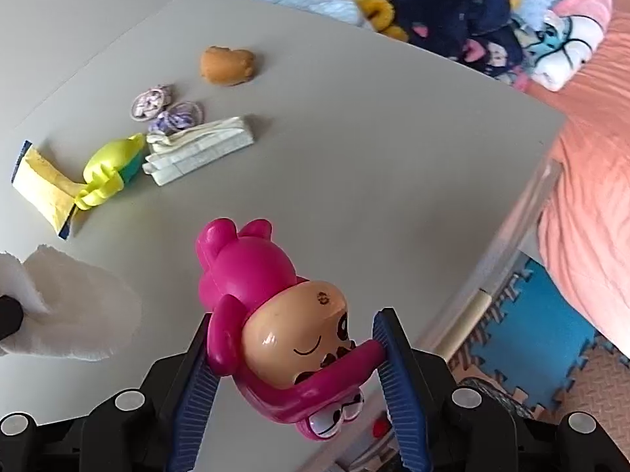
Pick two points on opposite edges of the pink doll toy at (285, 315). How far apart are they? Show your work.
Actual span ≈ 3.4 cm
Opposite edges: (228, 375), (320, 281)
Apparent span = sqrt((320 - 228)^2 + (375 - 281)^2) = 132 px
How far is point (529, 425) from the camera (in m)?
0.069
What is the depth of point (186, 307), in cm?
22.7
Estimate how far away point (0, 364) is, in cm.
23.3
